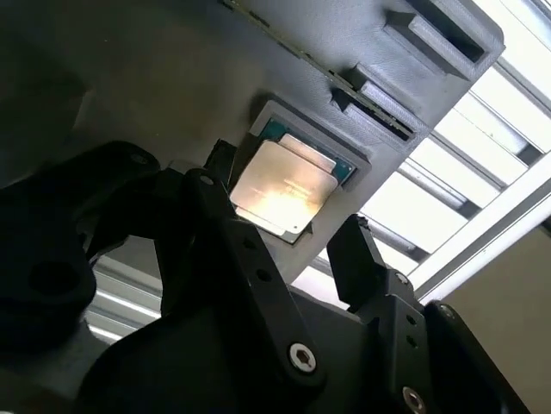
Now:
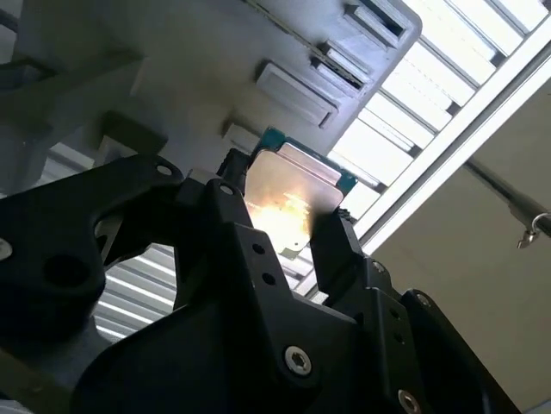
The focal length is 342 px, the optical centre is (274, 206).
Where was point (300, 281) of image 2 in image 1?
hidden
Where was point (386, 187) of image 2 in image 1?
[428, 254]
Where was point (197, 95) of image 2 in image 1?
[167, 142]
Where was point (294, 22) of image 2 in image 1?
[307, 39]
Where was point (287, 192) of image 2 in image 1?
moved
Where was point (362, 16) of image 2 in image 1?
[420, 31]
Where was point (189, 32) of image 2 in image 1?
[150, 54]
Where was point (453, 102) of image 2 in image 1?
[532, 147]
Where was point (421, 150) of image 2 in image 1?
[479, 209]
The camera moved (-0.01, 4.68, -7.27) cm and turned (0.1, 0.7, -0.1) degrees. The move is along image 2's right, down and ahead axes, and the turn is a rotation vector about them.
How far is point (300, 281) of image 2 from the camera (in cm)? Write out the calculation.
Same point in image 1: hidden, so can't triangulate
Depth by eye ~ 34.0 cm
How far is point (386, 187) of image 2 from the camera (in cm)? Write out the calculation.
Same point in image 1: (428, 254)
Lens distortion: small
With the camera's turn undone = (428, 254) rotated by (-0.1, -0.7, 0.1) degrees = (423, 255)
Disparity in y = 255 - 187 = 68 px
Pixels from centre = 255 - 206 = 49 px
Depth = (focal length * move down - pixels from centre * move ahead) / disparity = (342 * 4.68 - 49 * (-7.27)) / 68 = (1600.56 - (-356.23)) / 68 = 1956.79 / 68 = 28.8 cm
